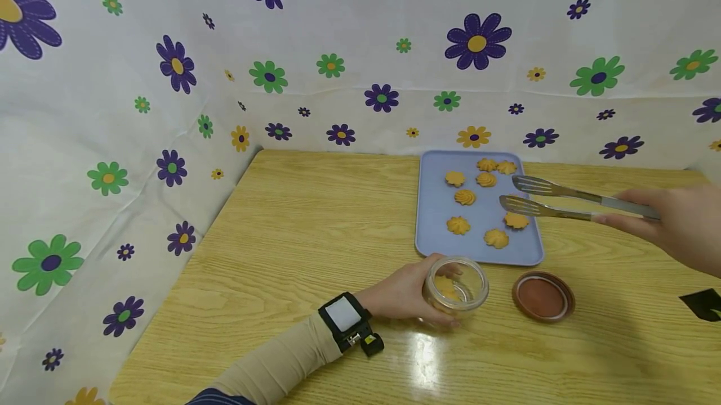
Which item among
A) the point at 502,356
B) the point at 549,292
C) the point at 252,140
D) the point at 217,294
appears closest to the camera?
the point at 502,356

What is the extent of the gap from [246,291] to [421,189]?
39.9 centimetres

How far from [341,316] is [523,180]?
32.9cm

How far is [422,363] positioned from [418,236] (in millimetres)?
226

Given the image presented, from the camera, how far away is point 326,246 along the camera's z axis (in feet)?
1.805

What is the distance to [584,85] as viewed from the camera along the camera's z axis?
1.593 ft

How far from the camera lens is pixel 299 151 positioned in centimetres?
73.8

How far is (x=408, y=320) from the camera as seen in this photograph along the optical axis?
17.82 inches

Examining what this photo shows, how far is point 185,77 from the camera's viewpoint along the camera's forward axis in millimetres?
520

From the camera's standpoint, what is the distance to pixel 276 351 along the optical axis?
33.9 cm

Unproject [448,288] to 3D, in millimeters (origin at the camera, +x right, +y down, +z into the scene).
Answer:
(122, 151, 457)

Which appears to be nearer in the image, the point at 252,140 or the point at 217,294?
the point at 217,294

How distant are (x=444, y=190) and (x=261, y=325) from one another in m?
0.438

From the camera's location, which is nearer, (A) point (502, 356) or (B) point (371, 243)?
(A) point (502, 356)

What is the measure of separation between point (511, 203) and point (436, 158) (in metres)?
0.285

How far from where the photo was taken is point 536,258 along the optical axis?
1.618ft

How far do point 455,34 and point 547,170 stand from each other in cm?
37.8

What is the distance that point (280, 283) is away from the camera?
50.8 cm

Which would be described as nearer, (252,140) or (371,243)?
(371,243)

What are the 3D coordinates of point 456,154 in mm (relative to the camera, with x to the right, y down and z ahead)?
(196, -124, 668)

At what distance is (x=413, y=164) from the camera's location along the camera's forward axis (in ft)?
2.177

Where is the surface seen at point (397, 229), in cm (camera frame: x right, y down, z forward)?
(4.9, 5.9, 56.0)

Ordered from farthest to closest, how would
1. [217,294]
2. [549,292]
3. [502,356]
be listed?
1. [217,294]
2. [549,292]
3. [502,356]
